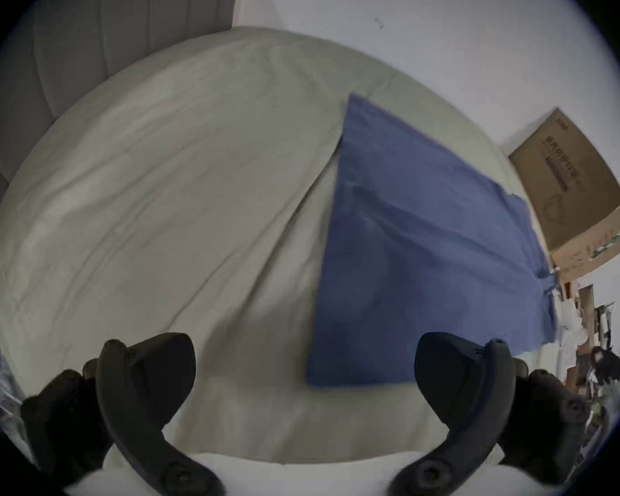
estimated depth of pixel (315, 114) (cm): 20.5
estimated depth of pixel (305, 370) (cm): 10.7
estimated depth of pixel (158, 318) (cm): 9.4
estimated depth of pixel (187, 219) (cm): 12.2
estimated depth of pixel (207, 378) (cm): 9.0
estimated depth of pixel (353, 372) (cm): 11.2
